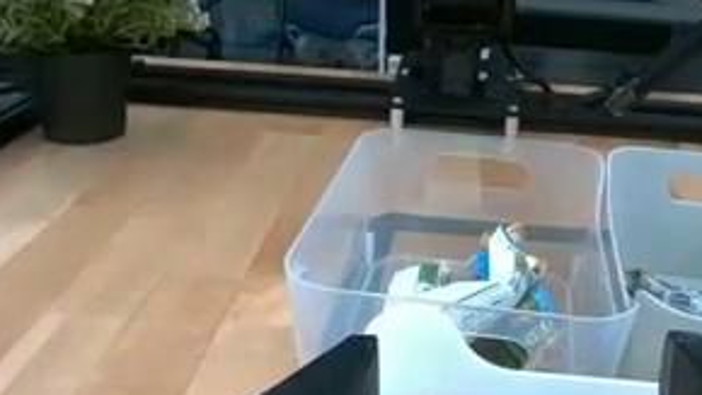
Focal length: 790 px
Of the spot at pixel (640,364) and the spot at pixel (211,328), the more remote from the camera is the spot at pixel (211,328).
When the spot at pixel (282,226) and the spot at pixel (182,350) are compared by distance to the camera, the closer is the spot at pixel (182,350).
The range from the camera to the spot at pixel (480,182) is 61.0 centimetres.
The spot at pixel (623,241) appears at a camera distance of 46.4 centimetres.
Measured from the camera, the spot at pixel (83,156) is 64.5 centimetres away.
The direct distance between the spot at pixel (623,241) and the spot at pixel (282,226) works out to 22.3 centimetres.
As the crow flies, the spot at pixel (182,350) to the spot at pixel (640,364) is 22.3 centimetres.
